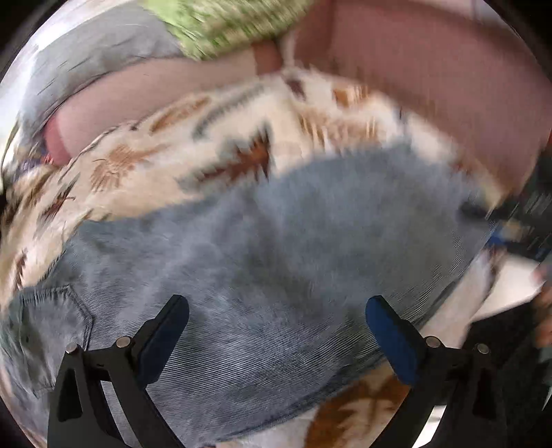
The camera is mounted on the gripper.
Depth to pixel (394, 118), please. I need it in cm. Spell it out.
thirty centimetres
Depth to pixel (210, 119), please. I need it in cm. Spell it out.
thirty-one centimetres
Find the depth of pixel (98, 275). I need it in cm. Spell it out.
fourteen centimetres
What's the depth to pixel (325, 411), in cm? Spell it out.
ten centimetres
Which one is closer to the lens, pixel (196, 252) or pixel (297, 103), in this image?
pixel (196, 252)
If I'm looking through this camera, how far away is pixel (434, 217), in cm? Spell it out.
seventeen centimetres
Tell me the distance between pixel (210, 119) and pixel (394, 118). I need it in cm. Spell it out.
thirty-three centimetres
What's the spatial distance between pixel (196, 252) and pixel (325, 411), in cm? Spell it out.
fifteen centimetres
